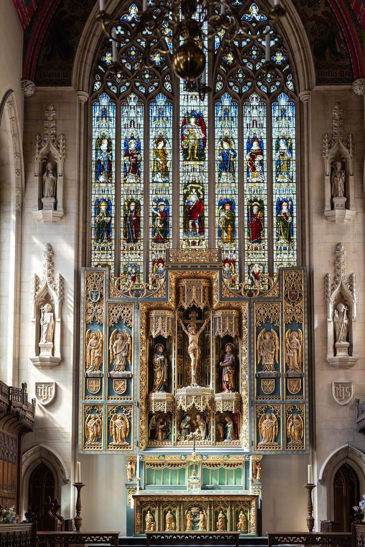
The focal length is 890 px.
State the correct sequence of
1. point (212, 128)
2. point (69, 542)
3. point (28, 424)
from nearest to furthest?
1. point (69, 542)
2. point (28, 424)
3. point (212, 128)

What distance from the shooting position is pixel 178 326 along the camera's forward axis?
24359 millimetres

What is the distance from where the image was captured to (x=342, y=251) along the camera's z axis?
2389 cm

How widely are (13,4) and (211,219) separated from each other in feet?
25.8

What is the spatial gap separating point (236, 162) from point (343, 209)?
3.61 m

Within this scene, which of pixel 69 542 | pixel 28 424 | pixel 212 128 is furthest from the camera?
pixel 212 128

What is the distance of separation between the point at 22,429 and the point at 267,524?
22.7 feet

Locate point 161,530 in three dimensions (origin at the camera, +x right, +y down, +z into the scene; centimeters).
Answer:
(-53, 646, 2242)

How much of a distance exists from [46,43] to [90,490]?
1249 centimetres

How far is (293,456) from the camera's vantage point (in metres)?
23.9

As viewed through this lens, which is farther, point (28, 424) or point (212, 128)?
point (212, 128)

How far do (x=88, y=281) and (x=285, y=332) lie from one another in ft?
17.9

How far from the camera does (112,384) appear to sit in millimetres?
23625

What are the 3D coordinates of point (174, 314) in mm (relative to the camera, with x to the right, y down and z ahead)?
(-210, 1107, 24219)

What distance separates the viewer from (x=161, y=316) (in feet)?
78.4

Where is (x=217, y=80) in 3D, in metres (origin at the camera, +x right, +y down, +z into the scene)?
(1.02, -5.67, 26.30)

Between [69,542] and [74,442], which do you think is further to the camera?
[74,442]

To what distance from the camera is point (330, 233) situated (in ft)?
79.3

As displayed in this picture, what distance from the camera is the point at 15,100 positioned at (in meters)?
23.7

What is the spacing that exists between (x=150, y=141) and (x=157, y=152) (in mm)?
416

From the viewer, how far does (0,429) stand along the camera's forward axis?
20125 millimetres

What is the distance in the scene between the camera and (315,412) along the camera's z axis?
76.3 ft

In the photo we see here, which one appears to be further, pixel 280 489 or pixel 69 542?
pixel 280 489
